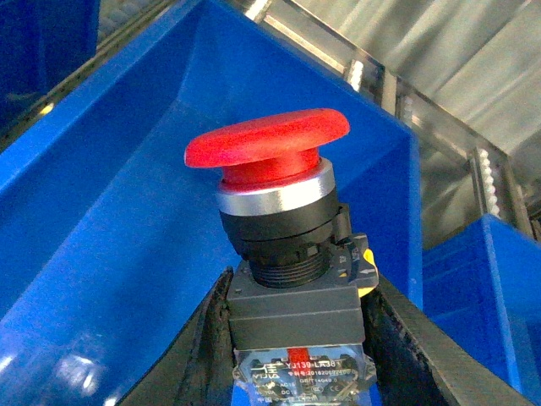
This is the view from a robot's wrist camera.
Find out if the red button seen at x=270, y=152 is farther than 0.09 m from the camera Nope
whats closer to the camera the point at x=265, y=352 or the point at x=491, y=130 That's the point at x=265, y=352.
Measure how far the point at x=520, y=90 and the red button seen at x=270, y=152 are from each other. Roughly 1.188 m in a straight line.
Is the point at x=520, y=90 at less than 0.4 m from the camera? Nope
